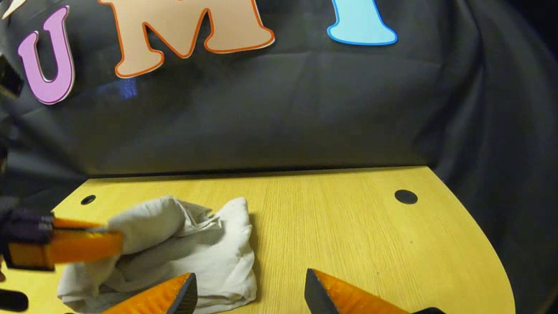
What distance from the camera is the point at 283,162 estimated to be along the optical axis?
1.844 ft

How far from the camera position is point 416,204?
1.383ft

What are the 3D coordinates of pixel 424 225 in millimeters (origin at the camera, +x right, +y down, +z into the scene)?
(281, 133, 358)

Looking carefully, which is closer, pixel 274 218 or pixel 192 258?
pixel 192 258

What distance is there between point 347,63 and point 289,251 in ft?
1.382

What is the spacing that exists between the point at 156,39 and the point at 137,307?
536 mm

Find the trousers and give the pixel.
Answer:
(210, 261)

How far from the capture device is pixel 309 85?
0.456 m

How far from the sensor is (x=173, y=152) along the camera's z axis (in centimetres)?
53.9

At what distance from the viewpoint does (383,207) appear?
42.7 centimetres

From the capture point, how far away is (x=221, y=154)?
53.8 cm

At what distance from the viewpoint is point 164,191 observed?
1.771 ft

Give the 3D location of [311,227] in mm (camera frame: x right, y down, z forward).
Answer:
(61, 140, 394)

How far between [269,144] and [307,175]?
0.132m

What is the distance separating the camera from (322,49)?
0.425 metres

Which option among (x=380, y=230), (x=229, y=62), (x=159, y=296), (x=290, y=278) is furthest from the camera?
(x=229, y=62)

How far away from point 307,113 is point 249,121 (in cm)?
12.4

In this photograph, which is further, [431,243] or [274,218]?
[274,218]

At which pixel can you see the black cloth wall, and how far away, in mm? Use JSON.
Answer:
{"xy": [253, 111], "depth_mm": 484}
